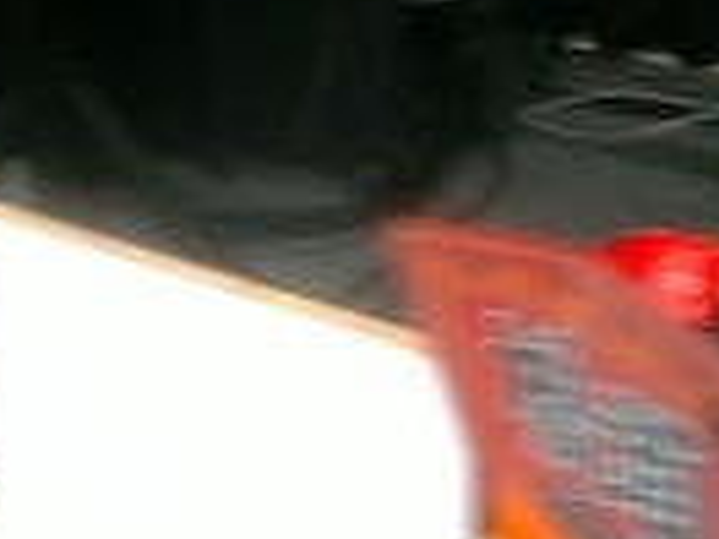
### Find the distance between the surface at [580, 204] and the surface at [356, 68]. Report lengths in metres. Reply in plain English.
0.44 m or so.

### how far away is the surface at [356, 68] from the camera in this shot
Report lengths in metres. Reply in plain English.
Around 1.72 m.

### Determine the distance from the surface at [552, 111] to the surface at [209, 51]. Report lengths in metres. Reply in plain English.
It comes to 0.77 m.

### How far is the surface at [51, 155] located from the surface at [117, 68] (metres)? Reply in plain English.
0.17 m

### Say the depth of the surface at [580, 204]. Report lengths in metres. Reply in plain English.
Estimated at 1.90 m.

